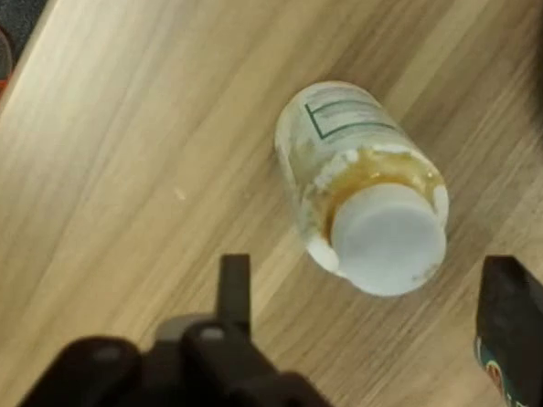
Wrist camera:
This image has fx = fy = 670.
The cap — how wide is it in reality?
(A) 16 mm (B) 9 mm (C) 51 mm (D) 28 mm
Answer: (D) 28 mm
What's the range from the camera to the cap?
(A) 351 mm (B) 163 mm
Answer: (B) 163 mm
